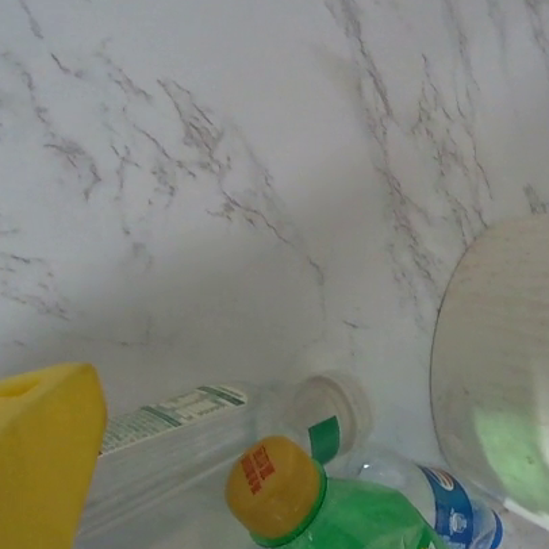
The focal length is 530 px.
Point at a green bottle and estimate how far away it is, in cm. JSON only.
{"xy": [298, 511], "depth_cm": 17.1}
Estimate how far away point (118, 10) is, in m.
0.218
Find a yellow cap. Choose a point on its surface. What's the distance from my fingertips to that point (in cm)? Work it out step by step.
Where the fingertips would meet: pixel (333, 394), depth ≈ 9.5 cm
Yellow cap: pixel (273, 487), depth ≈ 17.0 cm
Forward = object depth - fingertip depth = 17.0 - 9.5 = 7.5 cm
Right of the fingertips ≈ -1.8 cm
Down from the fingertips ≈ 5.4 cm
Straight-line distance = √(forward² + right² + down²) = √(7.5² + (-1.8)² + 5.4²) = 9.4 cm
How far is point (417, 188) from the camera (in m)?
0.344
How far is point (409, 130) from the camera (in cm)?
33.8
